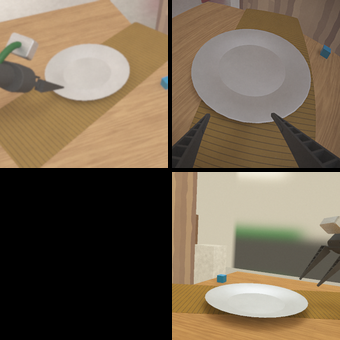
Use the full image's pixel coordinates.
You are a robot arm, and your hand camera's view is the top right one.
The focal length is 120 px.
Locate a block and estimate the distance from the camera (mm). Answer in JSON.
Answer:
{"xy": [325, 52], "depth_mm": 306}

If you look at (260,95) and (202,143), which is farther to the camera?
(260,95)

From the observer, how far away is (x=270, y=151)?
173 mm

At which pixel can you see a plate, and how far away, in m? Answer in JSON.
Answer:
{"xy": [251, 75], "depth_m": 0.242}

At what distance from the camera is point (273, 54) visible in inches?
11.25

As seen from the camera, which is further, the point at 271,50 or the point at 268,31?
the point at 268,31

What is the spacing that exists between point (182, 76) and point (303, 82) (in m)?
0.250

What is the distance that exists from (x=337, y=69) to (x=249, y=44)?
0.260 meters

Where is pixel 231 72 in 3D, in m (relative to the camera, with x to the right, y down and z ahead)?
(-0.048, -0.023, 0.241)

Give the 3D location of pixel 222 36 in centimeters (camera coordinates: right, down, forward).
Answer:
(-8.0, -11.8, 28.5)

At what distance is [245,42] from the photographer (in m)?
0.297

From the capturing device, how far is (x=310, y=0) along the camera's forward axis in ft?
1.548

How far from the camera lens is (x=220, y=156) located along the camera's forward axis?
0.156m

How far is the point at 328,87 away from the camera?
261mm

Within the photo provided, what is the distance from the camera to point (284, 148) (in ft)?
0.582

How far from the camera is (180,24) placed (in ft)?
1.128

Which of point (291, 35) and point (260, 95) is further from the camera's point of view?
point (291, 35)

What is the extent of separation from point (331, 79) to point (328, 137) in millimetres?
146

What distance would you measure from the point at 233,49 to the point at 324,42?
550 millimetres
